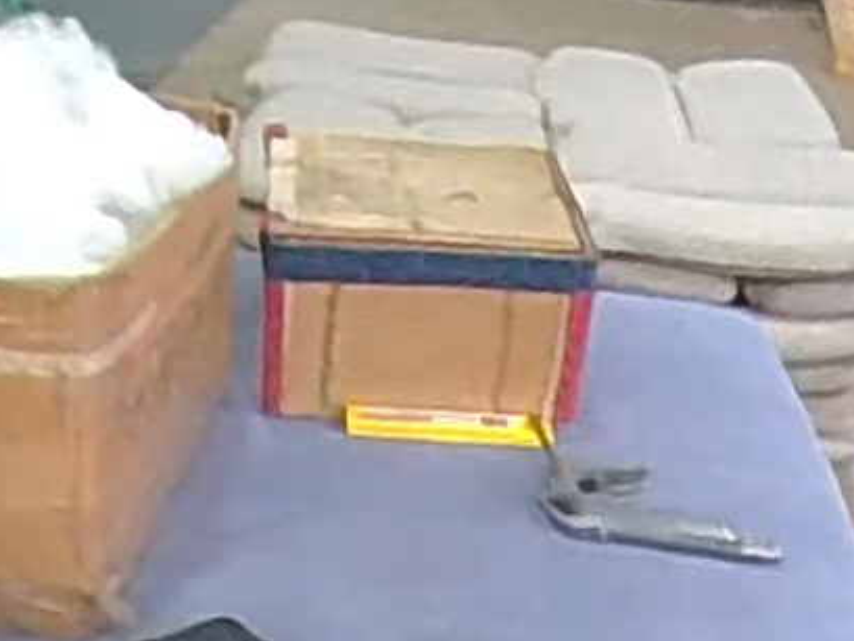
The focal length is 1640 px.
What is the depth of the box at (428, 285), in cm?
113.9
